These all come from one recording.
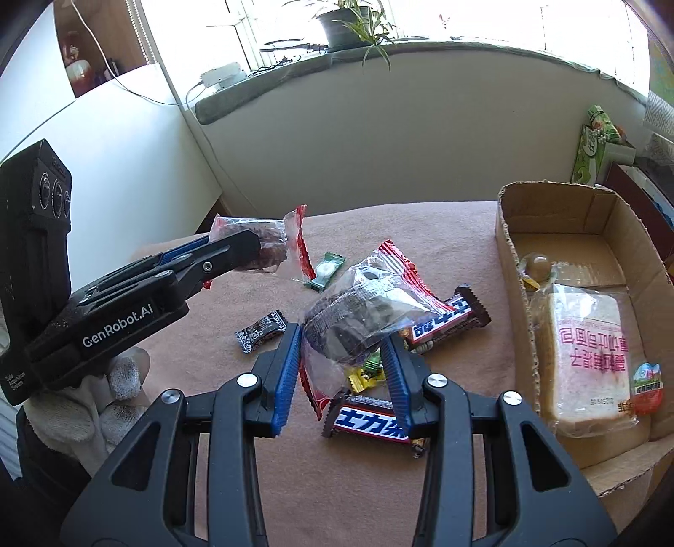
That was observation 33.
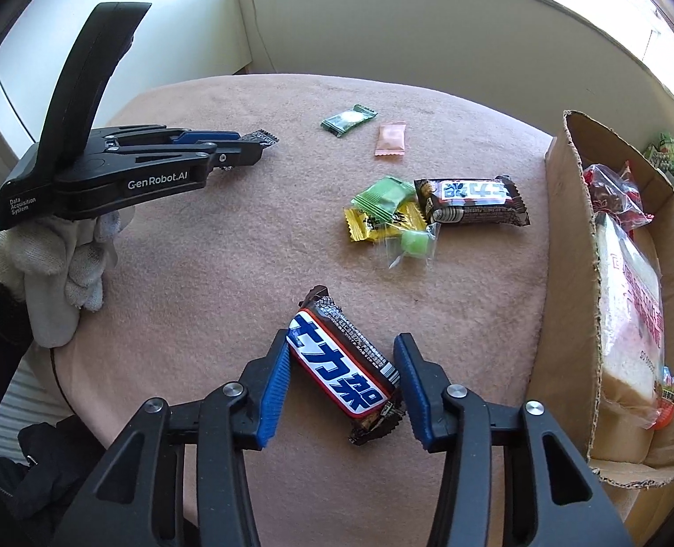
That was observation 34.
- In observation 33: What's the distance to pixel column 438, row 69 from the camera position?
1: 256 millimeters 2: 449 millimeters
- 2
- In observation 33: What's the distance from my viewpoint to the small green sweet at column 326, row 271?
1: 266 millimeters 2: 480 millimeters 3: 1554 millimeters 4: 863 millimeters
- 1
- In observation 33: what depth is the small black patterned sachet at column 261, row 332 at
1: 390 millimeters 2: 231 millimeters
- 2
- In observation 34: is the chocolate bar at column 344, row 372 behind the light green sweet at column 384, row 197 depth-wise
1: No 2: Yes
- 1
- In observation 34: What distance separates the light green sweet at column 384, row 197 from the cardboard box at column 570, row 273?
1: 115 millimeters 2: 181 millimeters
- 1
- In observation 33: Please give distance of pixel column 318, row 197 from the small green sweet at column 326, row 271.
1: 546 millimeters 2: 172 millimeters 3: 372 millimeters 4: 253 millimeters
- 1
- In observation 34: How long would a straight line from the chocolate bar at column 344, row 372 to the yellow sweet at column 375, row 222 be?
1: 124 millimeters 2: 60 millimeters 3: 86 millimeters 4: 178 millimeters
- 3
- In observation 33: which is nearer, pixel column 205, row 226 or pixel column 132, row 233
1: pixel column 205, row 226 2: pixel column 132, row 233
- 2
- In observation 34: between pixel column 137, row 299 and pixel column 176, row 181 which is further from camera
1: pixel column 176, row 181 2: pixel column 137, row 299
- 2
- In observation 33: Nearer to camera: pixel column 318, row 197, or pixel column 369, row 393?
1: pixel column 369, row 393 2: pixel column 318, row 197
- 1
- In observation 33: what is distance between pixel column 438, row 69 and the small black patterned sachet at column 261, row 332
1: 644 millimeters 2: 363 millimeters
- 1
